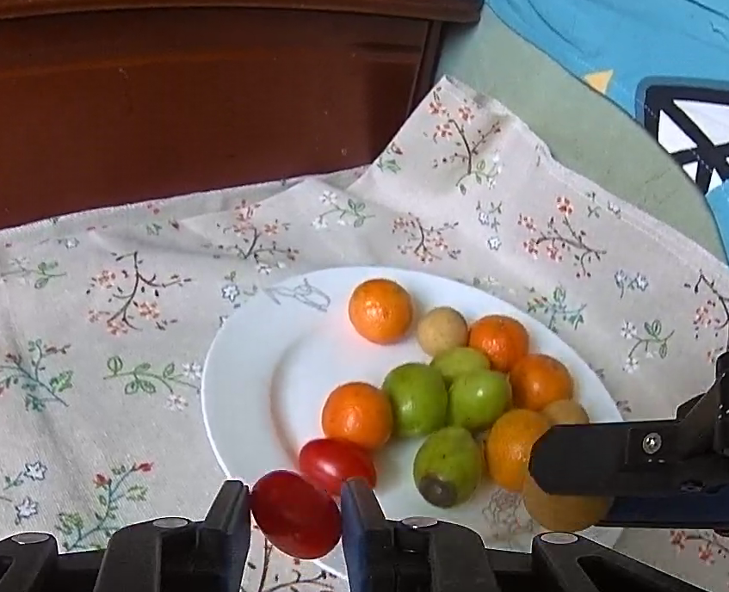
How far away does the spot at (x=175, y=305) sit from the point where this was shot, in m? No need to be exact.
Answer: 0.32 metres.
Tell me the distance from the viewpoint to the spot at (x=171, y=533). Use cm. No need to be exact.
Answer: 10 centimetres.
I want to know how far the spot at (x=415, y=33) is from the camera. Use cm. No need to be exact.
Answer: 42 centimetres.
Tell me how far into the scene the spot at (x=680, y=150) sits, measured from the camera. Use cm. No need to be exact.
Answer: 32 centimetres.
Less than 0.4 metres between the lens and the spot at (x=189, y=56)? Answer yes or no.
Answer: Yes.
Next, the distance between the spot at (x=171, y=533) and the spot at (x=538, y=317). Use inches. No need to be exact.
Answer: 13 inches.
